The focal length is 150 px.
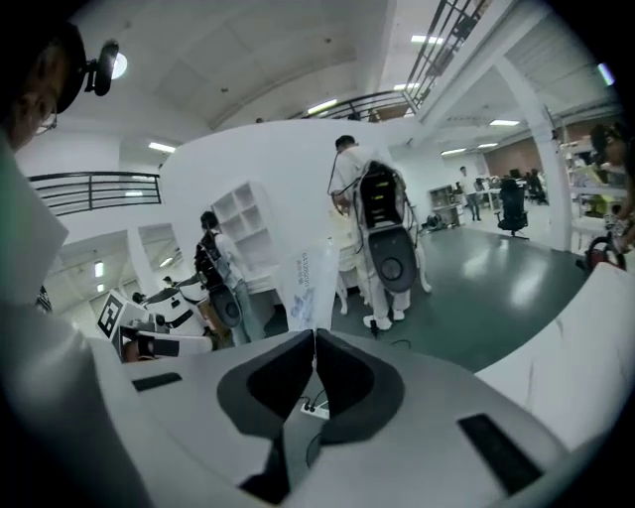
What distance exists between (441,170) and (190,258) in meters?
6.732

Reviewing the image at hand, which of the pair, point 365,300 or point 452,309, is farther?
point 365,300

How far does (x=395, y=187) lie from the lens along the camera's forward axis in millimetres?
838

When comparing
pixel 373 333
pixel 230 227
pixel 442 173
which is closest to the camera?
pixel 373 333

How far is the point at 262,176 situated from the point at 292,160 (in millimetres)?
445

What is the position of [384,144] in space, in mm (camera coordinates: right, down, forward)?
(823, -1390, 1479)

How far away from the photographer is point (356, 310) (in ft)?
5.372

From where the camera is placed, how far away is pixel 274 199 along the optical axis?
184.8 centimetres

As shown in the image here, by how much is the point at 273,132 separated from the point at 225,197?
3.557 feet

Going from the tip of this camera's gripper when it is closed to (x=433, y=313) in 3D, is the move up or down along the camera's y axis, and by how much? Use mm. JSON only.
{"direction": "down", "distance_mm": 433}

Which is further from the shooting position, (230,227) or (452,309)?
(230,227)

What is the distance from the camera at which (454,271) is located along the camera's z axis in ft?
4.790

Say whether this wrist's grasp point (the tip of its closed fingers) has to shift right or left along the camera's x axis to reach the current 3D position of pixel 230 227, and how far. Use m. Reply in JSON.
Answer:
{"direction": "left", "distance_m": 1.215}

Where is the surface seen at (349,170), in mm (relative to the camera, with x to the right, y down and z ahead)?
(221, -593, 912)

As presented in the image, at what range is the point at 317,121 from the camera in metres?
1.508

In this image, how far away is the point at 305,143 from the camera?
5.278ft

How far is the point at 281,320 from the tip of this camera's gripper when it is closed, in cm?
209.1

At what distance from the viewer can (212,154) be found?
1765 mm

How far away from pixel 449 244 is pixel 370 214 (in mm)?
2391

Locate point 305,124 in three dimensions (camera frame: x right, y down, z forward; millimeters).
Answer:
(-149, -1708, 1537)

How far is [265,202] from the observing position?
1829 millimetres

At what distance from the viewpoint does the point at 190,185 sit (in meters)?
1.932

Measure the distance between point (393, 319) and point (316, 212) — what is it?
1.469m

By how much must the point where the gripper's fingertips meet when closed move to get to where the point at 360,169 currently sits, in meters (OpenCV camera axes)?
(0.291, -0.632, 0.763)

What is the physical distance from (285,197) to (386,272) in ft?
4.936

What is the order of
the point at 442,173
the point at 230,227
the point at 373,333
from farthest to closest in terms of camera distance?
1. the point at 442,173
2. the point at 230,227
3. the point at 373,333

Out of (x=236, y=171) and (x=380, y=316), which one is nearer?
(x=380, y=316)
